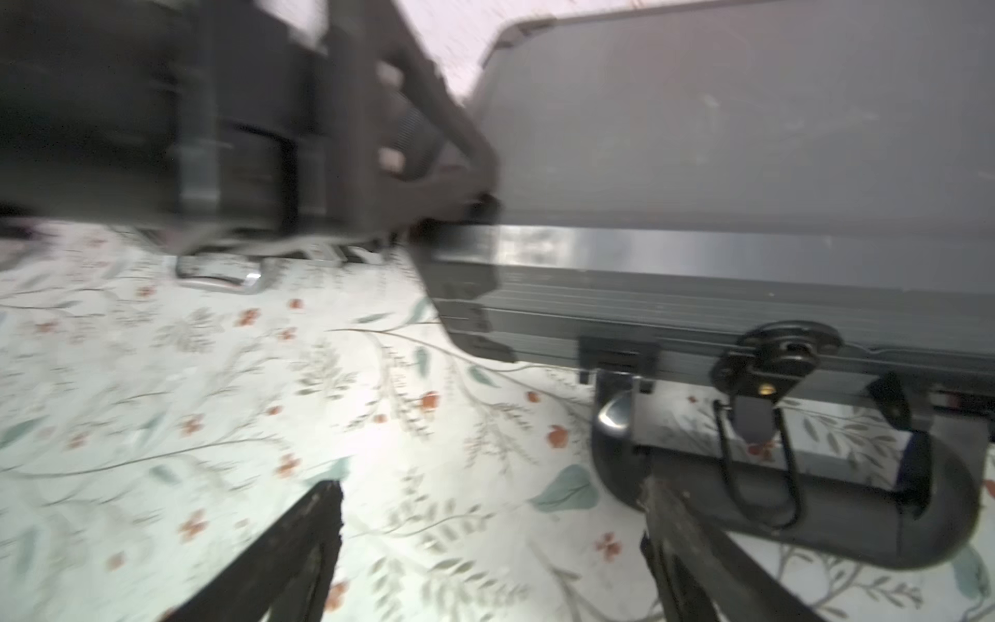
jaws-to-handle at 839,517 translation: 5.3 inches to the right, 1.6 inches down and 1.0 inches forward.
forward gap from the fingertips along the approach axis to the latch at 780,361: 1.9 inches.
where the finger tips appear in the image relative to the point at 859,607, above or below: Above.
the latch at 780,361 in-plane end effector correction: 4.3 inches to the right and 0.4 inches up.
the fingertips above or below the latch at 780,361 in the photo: Below.
